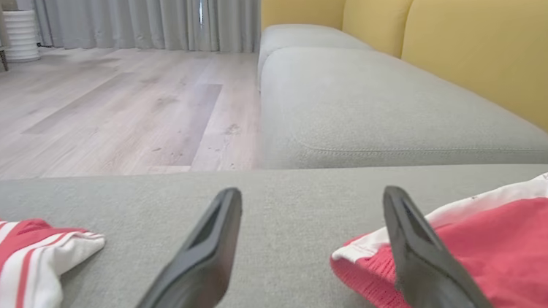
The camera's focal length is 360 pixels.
- Give me the range from the camera to point (181, 29). Answer in feet. Tell me briefly.
- Around 11.5 feet.
- How far off is point (135, 20) from whoever took this picture (feet)? Tell me briefly.
- 11.4 feet from the camera.
- Estimate depth: the shorts at (537, 255). Answer in feet. Tell me briefly.
- About 0.7 feet from the camera.
- Which one is more in the foreground, point (253, 198) or point (272, 63)? Tell me briefly.
- point (253, 198)
